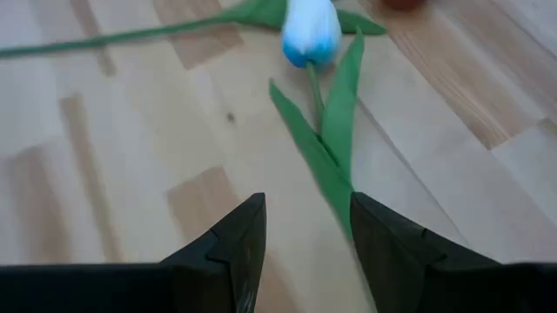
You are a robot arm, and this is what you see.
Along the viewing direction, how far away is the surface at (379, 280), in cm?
8.1 cm
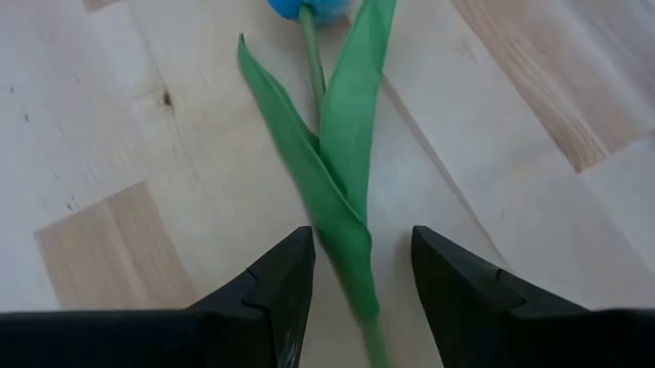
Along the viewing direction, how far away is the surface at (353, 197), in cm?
10.1 cm
